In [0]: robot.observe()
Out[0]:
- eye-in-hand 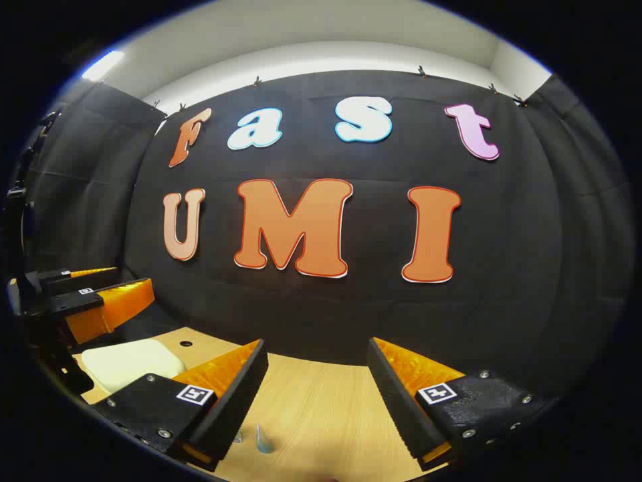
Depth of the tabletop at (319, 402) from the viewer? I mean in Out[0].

about 41.3 centimetres

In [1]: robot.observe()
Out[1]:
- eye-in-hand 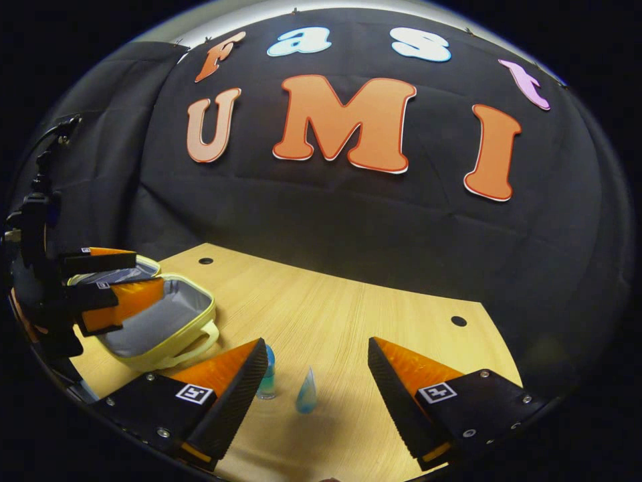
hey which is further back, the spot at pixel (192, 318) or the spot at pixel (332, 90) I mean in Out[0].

the spot at pixel (192, 318)

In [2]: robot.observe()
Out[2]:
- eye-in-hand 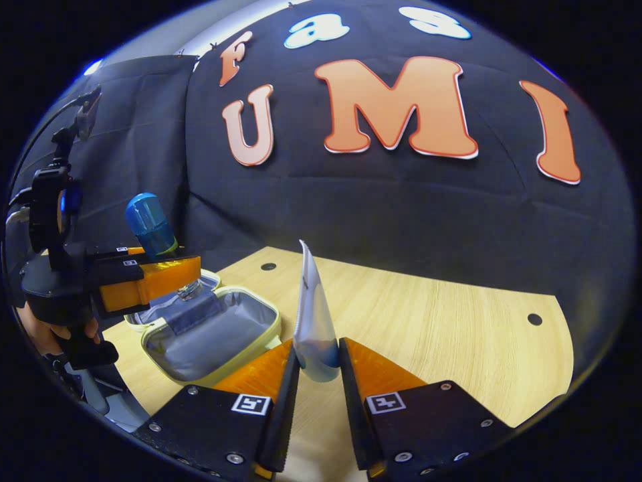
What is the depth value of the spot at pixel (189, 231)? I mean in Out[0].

about 68.1 centimetres

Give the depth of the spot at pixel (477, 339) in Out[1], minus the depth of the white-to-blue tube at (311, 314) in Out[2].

27.4 centimetres

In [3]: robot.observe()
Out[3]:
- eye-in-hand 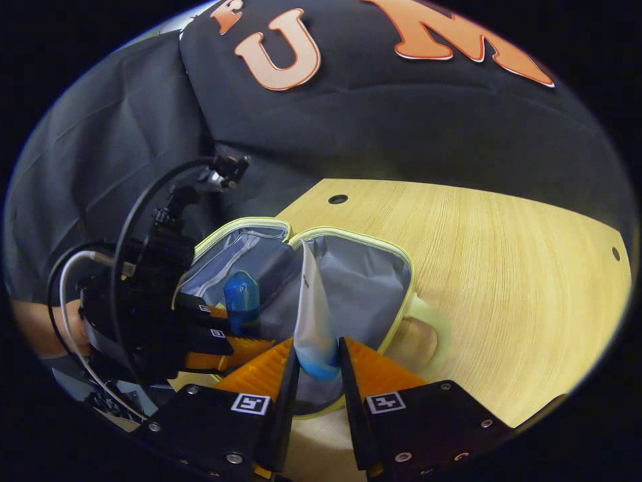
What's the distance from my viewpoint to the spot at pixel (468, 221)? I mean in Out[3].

about 36.9 centimetres

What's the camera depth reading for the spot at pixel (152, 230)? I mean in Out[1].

about 73.0 centimetres

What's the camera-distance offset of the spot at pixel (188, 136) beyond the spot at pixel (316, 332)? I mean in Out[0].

about 10.0 centimetres

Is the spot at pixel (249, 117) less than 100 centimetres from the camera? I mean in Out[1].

yep

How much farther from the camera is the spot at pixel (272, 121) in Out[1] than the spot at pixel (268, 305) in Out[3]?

20.8 centimetres

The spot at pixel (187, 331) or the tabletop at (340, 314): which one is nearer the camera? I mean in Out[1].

the spot at pixel (187, 331)

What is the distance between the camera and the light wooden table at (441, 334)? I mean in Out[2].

about 35.9 centimetres

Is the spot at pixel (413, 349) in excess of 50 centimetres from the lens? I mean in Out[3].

nope

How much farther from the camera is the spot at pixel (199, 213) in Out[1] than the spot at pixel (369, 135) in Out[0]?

16.4 centimetres

